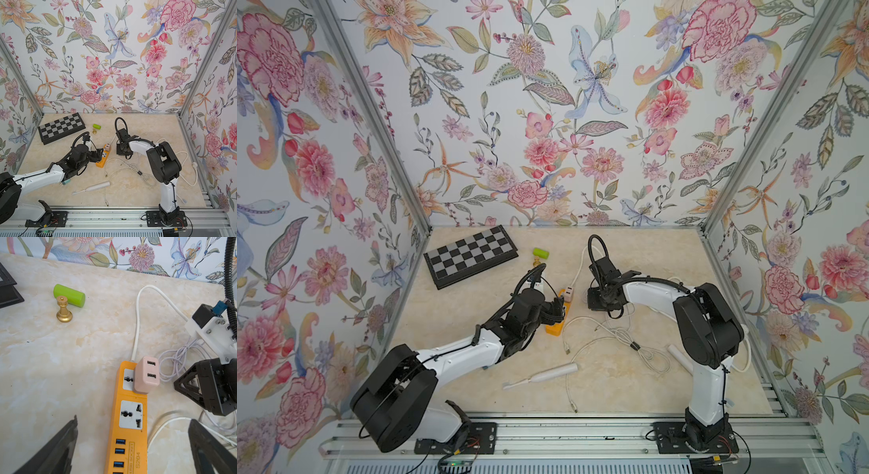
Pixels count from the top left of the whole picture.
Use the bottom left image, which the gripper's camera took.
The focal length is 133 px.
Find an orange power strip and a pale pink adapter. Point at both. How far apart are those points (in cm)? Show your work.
Orange power strip: at (131, 397), depth ≈ 19.7 cm
Pale pink adapter: at (146, 376), depth ≈ 17.6 cm
Gap in the image plane ≈ 3.8 cm
Depth gap = 19.7 - 17.6 = 2.1 cm
Straight-line distance = √(gap in the image plane² + depth gap²) = √(3.8² + 2.1²) = 4.3 cm
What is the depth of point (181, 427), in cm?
23.3
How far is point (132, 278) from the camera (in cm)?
42.4
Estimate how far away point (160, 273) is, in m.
0.527
